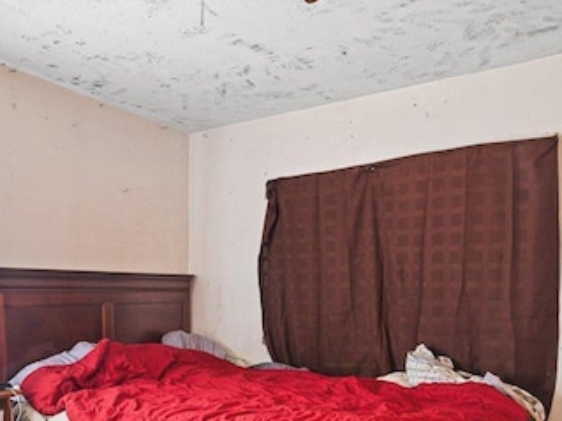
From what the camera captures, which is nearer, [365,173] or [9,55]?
[9,55]

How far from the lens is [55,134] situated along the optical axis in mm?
3125

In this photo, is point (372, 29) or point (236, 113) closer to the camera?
point (372, 29)

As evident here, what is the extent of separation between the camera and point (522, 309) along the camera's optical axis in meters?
3.05

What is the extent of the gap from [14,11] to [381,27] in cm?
162

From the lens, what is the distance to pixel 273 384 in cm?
278

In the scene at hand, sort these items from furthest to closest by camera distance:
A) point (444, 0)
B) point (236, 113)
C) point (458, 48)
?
1. point (236, 113)
2. point (458, 48)
3. point (444, 0)

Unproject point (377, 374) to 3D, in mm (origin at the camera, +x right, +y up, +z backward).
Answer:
(556, -976, -3328)

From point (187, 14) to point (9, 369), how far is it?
190 cm

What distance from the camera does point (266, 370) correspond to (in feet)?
10.7

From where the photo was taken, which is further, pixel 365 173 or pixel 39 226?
pixel 365 173

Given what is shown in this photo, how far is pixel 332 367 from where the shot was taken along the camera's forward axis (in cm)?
347

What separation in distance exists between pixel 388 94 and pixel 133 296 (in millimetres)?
1998

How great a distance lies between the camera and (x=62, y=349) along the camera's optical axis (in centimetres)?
288

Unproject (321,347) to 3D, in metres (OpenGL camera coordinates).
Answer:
(0.24, -0.87, -3.51)

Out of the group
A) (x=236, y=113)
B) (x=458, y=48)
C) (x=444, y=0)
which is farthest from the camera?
(x=236, y=113)

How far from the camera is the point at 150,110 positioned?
3680mm

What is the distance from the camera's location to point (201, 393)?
2441 millimetres

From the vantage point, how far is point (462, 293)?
3.18 meters

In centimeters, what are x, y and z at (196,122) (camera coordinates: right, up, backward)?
(-62, 61, -400)

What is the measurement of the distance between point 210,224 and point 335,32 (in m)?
1.75

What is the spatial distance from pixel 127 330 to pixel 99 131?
1.28 meters

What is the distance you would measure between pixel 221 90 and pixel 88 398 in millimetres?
1978
